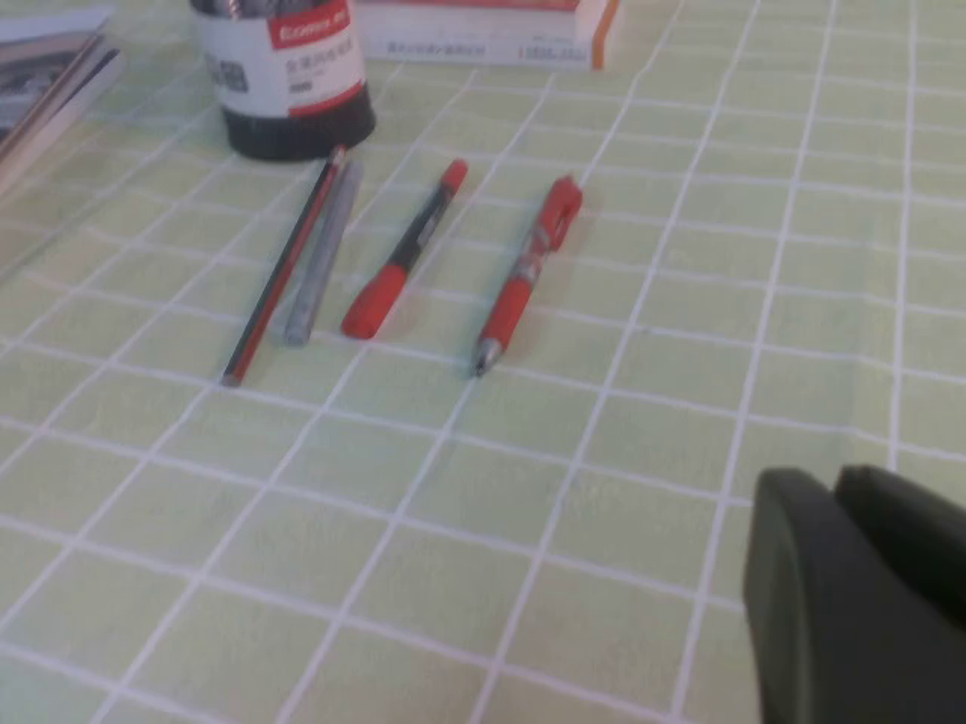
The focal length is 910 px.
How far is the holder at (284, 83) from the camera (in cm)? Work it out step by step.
Real span ≈ 7.7 cm
Edges: (216, 87), (363, 58)
Span in the image = √((363 - 216)² + (87 - 58)²) = 150 px
Distance from the camera = focal length · real span / span in the image = 910 · 7.7 / 150 = 46.7 cm
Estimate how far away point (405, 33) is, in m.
0.57
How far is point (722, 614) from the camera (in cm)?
26.0
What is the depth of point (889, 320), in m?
0.35
